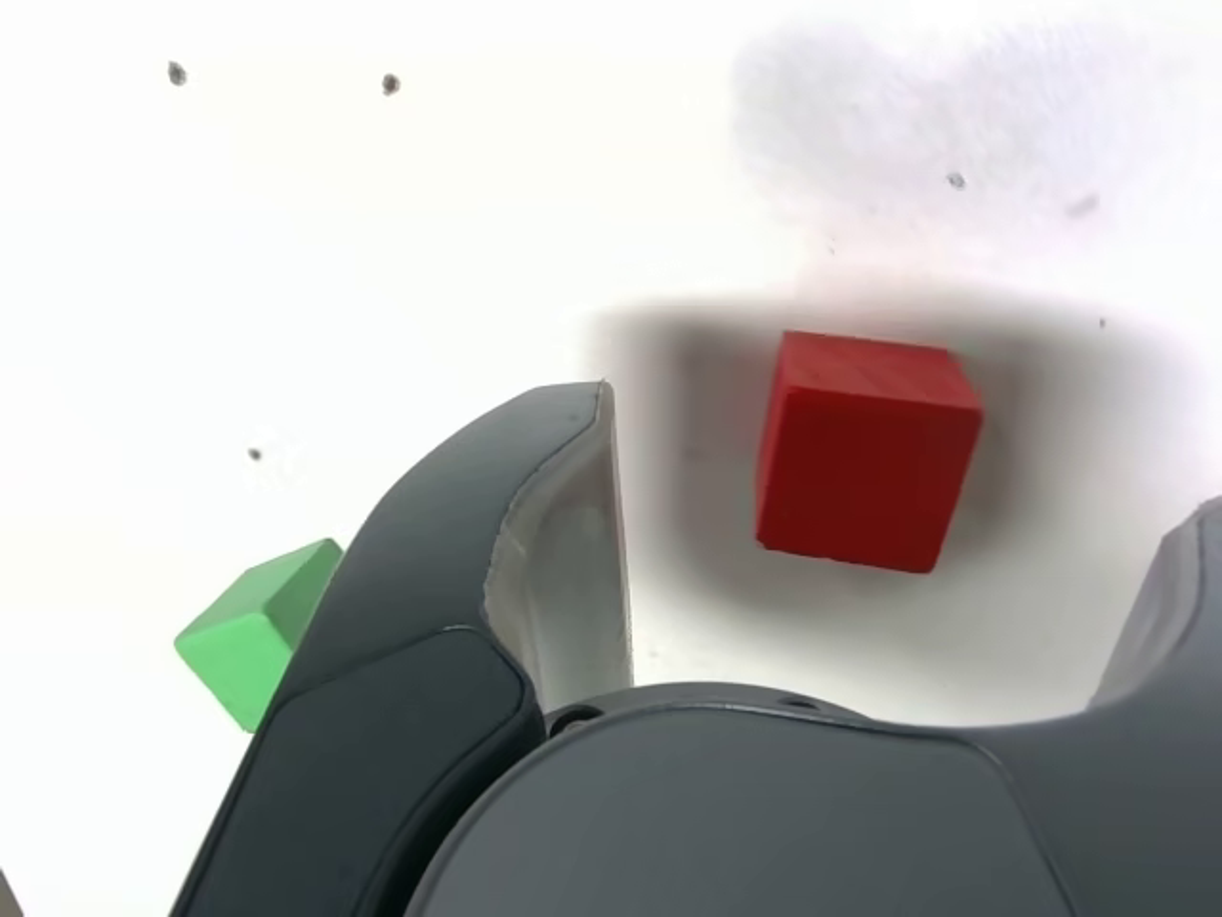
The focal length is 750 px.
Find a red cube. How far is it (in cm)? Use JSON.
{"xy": [871, 430], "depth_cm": 15.4}
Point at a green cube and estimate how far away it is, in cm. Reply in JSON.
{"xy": [239, 644], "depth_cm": 22.0}
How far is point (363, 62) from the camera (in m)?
0.178
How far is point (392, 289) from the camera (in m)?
0.203
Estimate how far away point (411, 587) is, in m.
0.080
